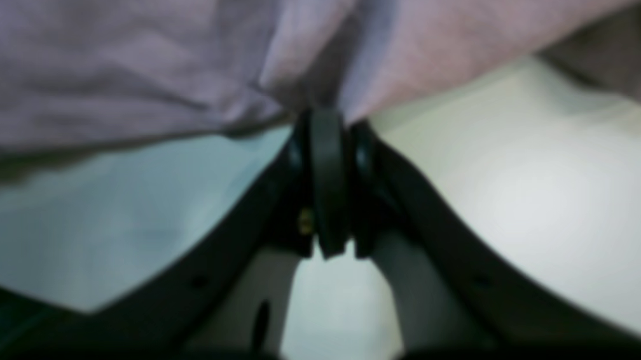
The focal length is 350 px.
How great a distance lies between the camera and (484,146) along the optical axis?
0.481 ft

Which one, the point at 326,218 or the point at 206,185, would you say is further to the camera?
the point at 206,185

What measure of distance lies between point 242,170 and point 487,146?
4.22 inches

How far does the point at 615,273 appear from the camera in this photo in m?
0.155

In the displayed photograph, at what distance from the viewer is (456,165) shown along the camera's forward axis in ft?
0.490

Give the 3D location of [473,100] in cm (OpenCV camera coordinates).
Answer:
(6.5, -3.4, 14.3)

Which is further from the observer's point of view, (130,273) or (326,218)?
(130,273)

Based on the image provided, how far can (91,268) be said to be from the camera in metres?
0.177

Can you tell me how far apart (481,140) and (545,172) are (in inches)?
1.27

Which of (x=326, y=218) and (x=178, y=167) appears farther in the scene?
(x=178, y=167)

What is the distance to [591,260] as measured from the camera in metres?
0.154

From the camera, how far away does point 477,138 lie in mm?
146

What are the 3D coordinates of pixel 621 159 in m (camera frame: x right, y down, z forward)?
(0.132, -0.009, 0.142)

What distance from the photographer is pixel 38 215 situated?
175 mm

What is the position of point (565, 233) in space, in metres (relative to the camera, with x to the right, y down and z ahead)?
(0.111, 0.024, 0.152)

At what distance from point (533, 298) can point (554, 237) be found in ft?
0.406

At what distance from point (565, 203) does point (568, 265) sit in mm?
31

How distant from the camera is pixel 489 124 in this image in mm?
144

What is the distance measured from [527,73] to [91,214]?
0.677ft

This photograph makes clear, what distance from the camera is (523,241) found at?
0.155 metres

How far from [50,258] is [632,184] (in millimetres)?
273
